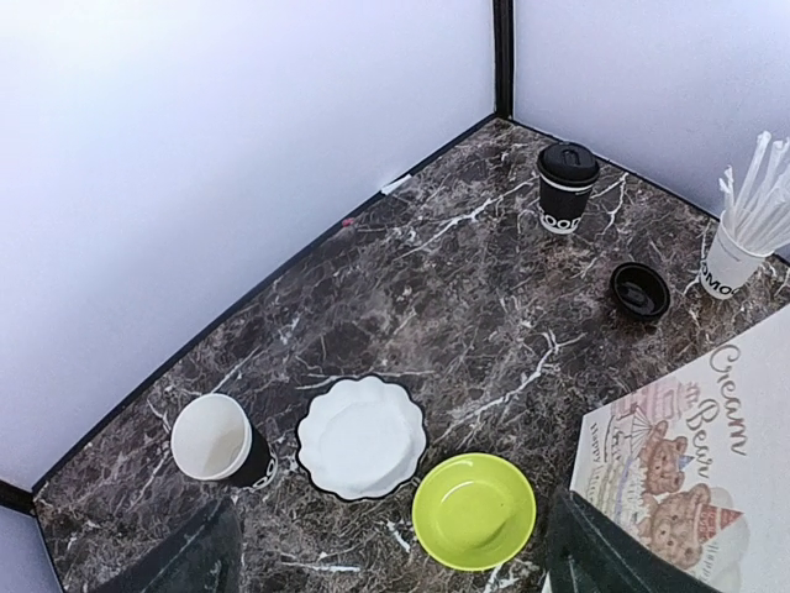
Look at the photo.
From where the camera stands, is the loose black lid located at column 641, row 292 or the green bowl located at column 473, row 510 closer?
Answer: The closer one is the green bowl.
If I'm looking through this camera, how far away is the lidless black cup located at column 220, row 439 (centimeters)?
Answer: About 39.7cm from the camera.
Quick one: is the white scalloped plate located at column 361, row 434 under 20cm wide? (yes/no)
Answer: Yes.
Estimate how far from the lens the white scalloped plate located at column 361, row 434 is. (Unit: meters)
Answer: 0.449m.
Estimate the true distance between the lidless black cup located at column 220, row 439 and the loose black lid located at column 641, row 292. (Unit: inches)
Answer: I get 21.7in.
